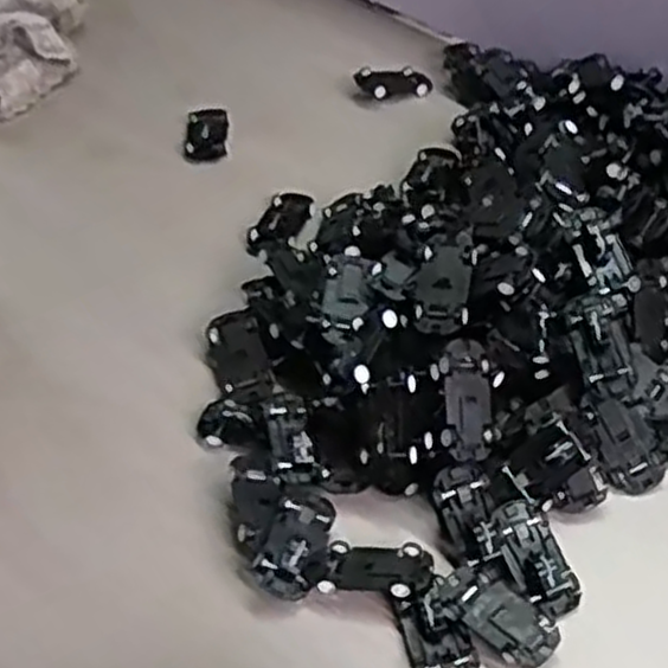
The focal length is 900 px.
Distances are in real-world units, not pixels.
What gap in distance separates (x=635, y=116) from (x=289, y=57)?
332 mm

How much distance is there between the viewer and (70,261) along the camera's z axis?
0.685m

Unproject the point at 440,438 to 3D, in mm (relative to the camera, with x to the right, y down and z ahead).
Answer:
(58, 57, 479)

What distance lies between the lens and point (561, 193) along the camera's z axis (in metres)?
0.548

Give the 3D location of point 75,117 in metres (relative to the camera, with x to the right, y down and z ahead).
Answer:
(-0.194, -0.162, 0.796)

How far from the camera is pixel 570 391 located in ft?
1.671

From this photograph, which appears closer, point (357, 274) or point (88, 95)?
point (357, 274)

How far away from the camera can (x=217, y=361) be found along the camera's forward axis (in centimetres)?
58.0

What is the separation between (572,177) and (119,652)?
1.231 ft

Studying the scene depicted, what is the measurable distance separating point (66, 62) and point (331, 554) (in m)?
0.513

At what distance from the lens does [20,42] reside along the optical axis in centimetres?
79.2

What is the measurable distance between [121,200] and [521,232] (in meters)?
0.326

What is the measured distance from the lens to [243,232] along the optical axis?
0.665 metres

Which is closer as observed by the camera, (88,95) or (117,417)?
(117,417)

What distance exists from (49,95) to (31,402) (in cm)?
30.9

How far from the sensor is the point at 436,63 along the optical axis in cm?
80.5

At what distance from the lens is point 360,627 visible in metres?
0.443

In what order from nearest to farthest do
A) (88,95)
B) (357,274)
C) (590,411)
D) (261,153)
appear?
(590,411) → (357,274) → (261,153) → (88,95)

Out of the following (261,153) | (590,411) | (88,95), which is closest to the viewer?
(590,411)

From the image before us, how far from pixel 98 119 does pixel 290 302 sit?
298mm

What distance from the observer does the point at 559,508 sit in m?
0.476

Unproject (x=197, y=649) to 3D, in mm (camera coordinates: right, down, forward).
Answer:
(-66, 157, 448)
